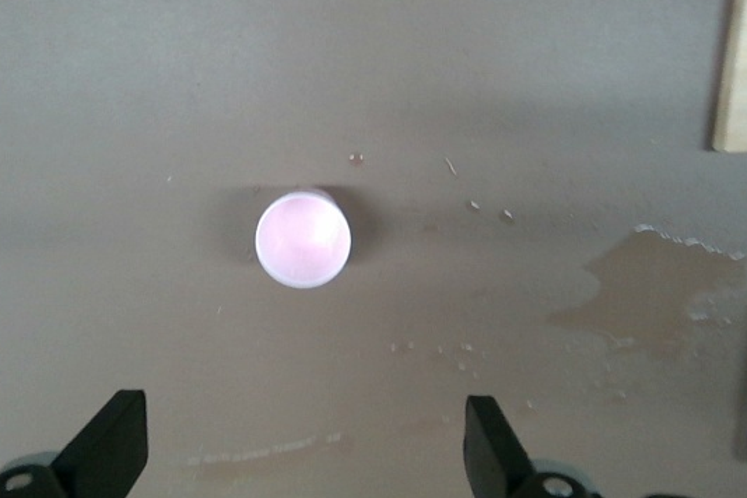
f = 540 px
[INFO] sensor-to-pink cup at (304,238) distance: 17.7 inches
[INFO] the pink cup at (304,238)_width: 3.0 inches
